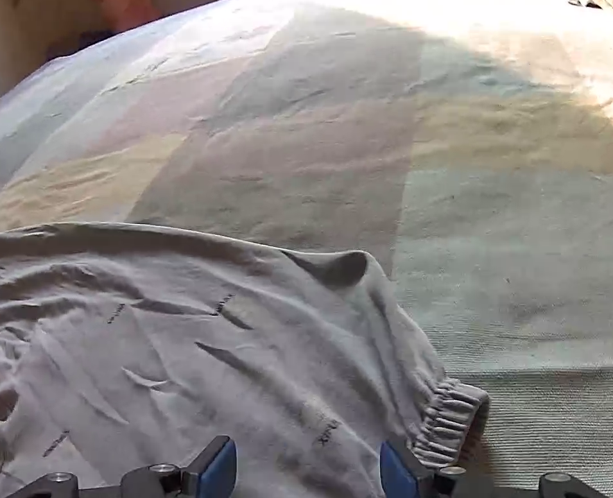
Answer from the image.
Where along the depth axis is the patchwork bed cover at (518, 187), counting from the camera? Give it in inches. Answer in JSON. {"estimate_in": 12.5}
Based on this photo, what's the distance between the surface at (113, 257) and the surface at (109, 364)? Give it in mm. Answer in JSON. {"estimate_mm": 120}
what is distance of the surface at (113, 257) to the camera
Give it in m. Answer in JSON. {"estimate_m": 0.382}
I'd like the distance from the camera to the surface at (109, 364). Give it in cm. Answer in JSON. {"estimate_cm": 28.9}
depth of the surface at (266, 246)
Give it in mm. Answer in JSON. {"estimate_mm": 328}
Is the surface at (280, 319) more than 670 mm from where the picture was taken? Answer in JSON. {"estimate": false}
